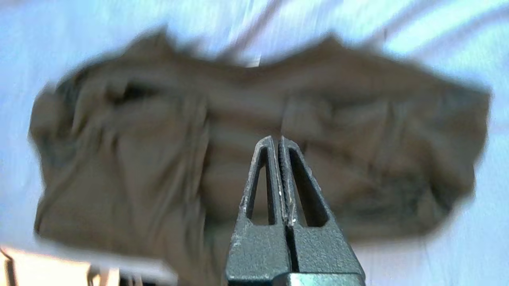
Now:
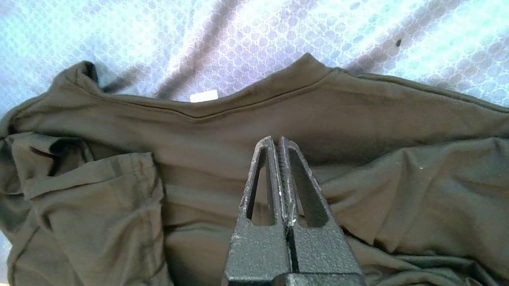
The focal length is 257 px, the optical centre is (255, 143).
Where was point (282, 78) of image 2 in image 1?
[311, 53]
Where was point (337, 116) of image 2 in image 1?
[347, 82]
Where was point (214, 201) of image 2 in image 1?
[250, 144]
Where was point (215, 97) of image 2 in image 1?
[258, 66]
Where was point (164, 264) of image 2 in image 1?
[197, 195]
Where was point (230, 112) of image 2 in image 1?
[270, 76]
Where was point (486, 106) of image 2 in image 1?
[440, 80]
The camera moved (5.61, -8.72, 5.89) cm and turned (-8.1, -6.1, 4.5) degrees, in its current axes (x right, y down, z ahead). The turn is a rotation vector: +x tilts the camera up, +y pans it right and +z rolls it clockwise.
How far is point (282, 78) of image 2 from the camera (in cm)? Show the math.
Same point in image 1: (311, 53)
Lens distortion: small
Corrected for the turn = (311, 53) rotated by (8.1, 6.1, -4.5) degrees = (336, 1)
Parallax in y = 1 - 78 = -77 px
Pixels from centre = 1 - 143 = -142 px
Depth = (focal length * move down - pixels from centre * move ahead) / parallax = (257 * (-8.72) - (-142) * 5.89) / (-77) = (-2241.04 - (-836.38)) / (-77) = -1404.66 / (-77) = 18.2 cm
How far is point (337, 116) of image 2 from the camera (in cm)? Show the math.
Same point in image 1: (347, 82)
Lens distortion: small
Corrected for the turn = (347, 82) rotated by (8.1, 6.1, -4.5) degrees = (378, 29)
Parallax in y = 29 - 116 = -87 px
Pixels from centre = 29 - 143 = -114 px
Depth = (focal length * move down - pixels from centre * move ahead) / parallax = (257 * (-8.72) - (-114) * 5.89) / (-87) = (-2241.04 - (-671.46)) / (-87) = -1569.58 / (-87) = 18.0 cm
